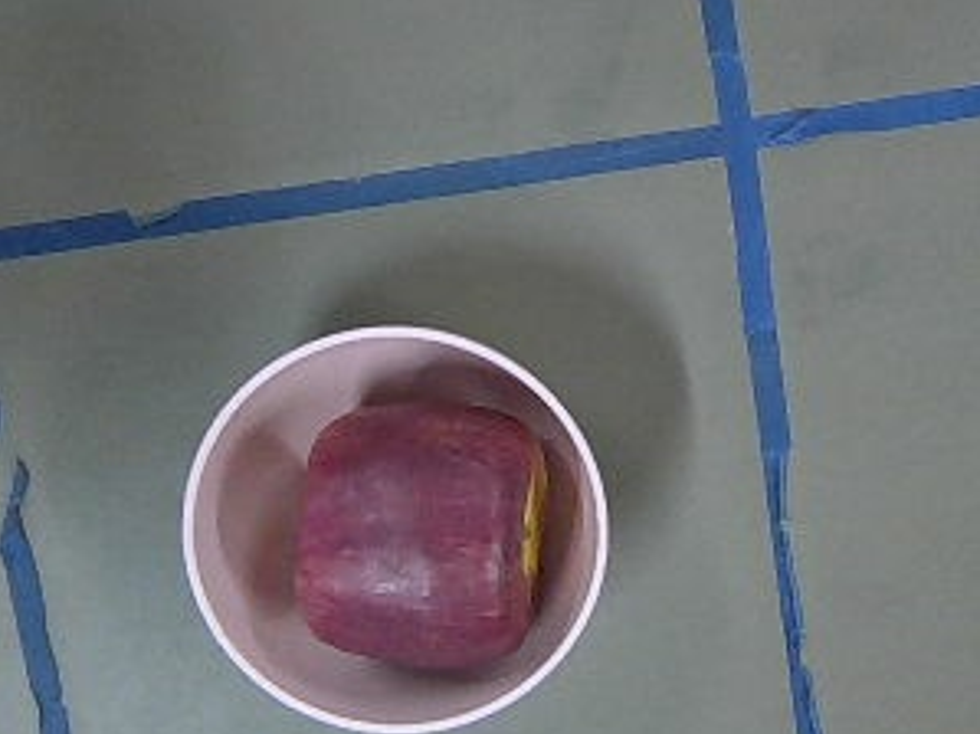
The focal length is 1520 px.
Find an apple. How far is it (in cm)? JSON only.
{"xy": [424, 493], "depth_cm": 41.8}
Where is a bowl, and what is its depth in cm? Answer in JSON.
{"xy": [250, 460], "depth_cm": 44.6}
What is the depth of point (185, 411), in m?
0.479
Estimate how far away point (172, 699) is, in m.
0.491
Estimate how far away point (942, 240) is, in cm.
47.8
